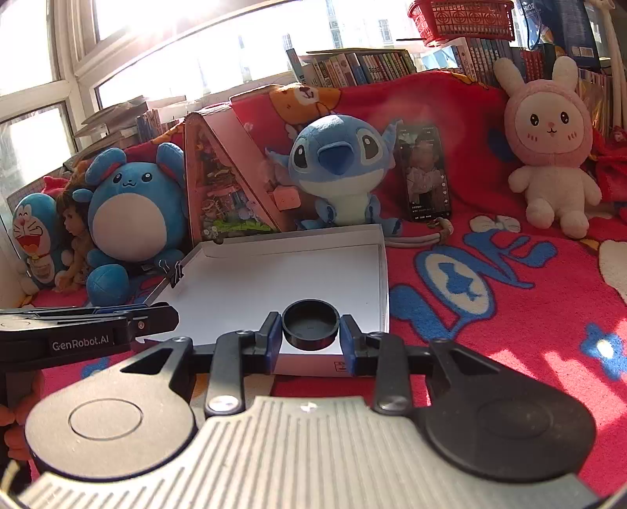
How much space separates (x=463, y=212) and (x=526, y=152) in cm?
15.7

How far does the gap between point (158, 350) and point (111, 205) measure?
44.9cm

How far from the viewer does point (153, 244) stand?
448mm

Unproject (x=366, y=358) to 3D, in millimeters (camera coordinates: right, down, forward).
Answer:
(19, 37, 94)

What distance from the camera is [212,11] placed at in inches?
20.88

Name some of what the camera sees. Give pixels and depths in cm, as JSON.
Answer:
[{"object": "phone", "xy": [425, 172], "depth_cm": 44.6}, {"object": "red patterned blanket", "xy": [510, 298], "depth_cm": 26.4}]

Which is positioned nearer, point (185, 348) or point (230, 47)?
point (185, 348)

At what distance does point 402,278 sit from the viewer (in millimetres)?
339

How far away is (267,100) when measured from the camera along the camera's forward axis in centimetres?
46.7

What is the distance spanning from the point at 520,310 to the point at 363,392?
0.619 feet

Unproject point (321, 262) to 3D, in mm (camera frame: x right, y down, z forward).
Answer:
(15, 17, 404)

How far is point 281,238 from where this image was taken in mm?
438

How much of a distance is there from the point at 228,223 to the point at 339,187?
0.639 ft

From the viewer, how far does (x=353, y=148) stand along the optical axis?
14.45 inches

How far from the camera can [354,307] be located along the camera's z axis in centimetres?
31.6

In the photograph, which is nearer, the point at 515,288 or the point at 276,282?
the point at 515,288

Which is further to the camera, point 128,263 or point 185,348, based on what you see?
point 128,263

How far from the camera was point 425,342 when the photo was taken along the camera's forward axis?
25.4 cm
